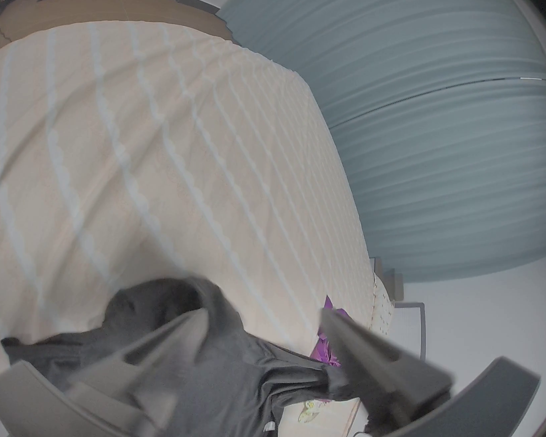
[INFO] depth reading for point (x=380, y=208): 137.6 cm
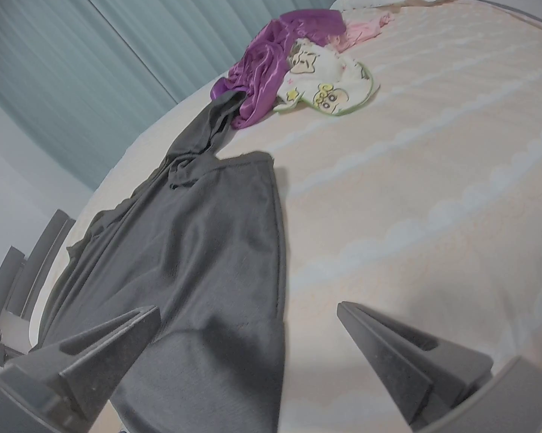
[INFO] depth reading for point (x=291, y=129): 22.2 cm
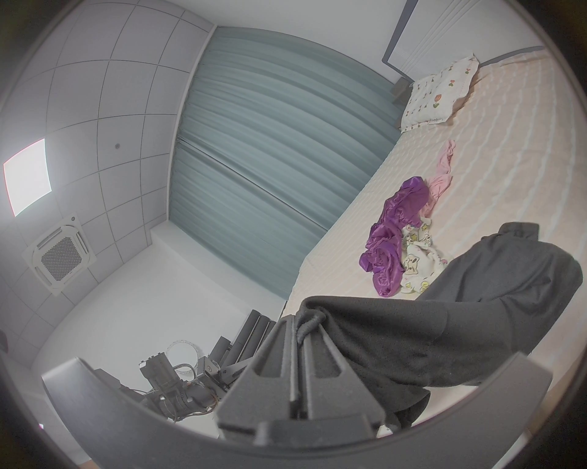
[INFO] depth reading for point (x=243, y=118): 149.8 cm
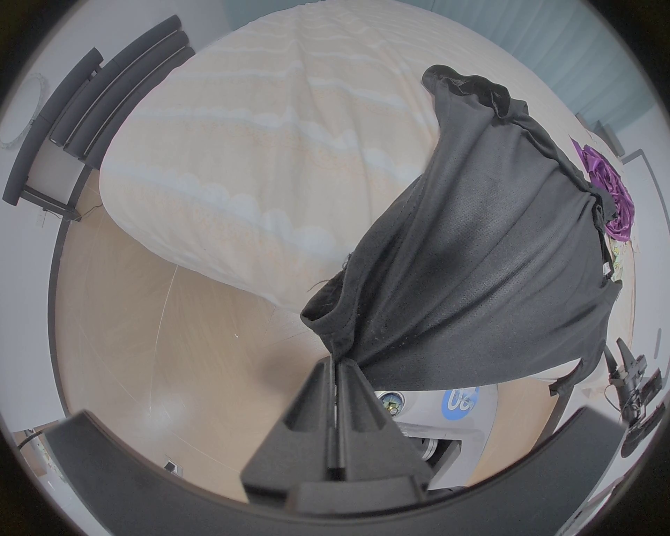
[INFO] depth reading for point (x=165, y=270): 52.1 cm
